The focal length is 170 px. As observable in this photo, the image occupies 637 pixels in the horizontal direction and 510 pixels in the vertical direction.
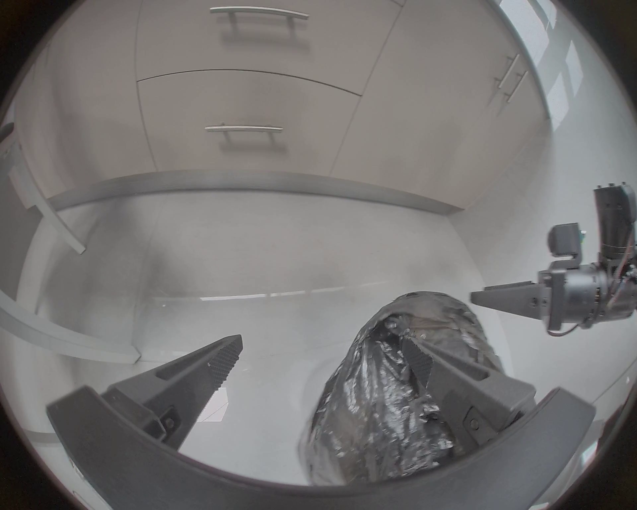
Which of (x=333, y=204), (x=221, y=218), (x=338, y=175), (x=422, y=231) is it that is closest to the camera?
(x=221, y=218)

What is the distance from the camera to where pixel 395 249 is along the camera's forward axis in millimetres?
546

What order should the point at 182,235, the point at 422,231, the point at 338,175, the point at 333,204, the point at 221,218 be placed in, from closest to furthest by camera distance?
the point at 182,235 < the point at 221,218 < the point at 338,175 < the point at 333,204 < the point at 422,231

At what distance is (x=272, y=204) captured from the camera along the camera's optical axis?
1.625 ft

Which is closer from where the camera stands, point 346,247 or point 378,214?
point 346,247

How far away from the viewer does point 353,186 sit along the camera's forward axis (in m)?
0.56

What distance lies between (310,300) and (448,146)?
61.0 cm

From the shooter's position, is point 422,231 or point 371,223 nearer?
point 371,223

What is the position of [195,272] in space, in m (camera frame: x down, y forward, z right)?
(0.039, 0.328, -0.267)

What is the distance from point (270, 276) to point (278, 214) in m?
0.19

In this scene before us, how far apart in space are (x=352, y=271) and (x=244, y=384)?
354mm

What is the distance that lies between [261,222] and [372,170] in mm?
352

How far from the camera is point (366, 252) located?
50.0cm

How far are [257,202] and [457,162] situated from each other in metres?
0.69

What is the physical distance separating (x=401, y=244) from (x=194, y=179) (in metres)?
0.69

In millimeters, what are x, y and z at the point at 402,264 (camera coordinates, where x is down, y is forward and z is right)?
(30, 519, 276)

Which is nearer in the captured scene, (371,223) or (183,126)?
(183,126)

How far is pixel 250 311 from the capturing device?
325 mm

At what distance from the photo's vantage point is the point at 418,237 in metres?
0.63

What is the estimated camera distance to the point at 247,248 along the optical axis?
0.40 m

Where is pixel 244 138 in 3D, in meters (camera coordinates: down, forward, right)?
(-0.254, 0.313, -0.158)

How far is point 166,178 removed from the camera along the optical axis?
366 mm

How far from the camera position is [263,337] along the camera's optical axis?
307 millimetres
